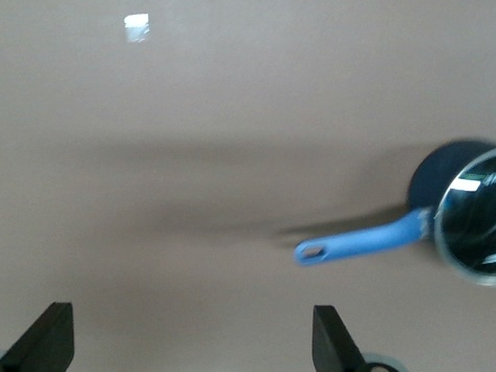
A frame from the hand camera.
### Whether the pot at [432, 177] is to the gripper's right. Return a boolean.
True

### What's the along-axis gap between the gripper tips and the pot at [432, 177], in cm?
34.4

